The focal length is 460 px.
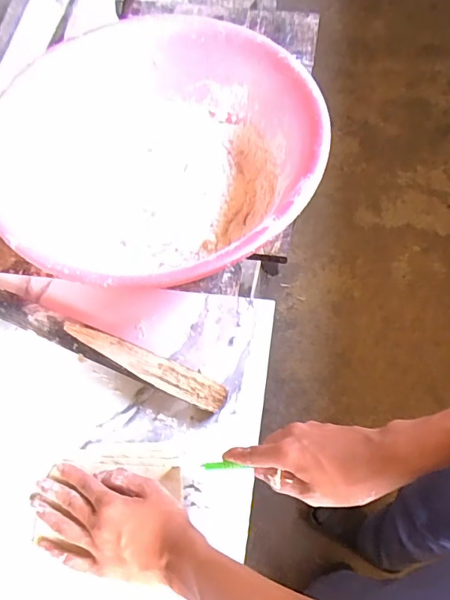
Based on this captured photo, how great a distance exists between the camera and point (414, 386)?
54.34 inches

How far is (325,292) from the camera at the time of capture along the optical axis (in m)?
1.552

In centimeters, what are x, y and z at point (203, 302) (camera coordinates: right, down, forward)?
(-2.6, 0.4, 57.3)

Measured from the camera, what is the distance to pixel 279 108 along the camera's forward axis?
637 millimetres

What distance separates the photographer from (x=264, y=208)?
24.96 inches

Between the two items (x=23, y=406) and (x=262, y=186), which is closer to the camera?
(x=23, y=406)

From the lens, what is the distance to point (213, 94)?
0.698 meters

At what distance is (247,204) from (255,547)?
929 mm

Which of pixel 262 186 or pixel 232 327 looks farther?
pixel 262 186

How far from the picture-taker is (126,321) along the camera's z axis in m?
0.571

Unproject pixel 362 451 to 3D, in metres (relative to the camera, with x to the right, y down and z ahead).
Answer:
(0.114, 0.125, 0.369)

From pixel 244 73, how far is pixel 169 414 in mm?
480

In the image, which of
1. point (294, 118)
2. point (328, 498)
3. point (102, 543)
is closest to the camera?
point (328, 498)

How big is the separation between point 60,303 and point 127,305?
0.085 meters

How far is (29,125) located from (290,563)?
3.704ft

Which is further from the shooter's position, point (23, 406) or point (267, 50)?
point (267, 50)

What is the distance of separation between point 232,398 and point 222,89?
17.87 inches

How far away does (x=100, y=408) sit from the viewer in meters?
0.523

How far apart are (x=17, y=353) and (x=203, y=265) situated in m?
0.262

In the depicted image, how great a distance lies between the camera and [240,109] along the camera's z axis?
68.7 cm

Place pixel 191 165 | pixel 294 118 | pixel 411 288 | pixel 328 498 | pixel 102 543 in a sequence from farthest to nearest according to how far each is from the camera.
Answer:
pixel 411 288 → pixel 191 165 → pixel 294 118 → pixel 102 543 → pixel 328 498

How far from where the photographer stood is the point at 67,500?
1.509 ft

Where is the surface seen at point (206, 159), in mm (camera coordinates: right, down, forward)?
(-27, -208, 696)
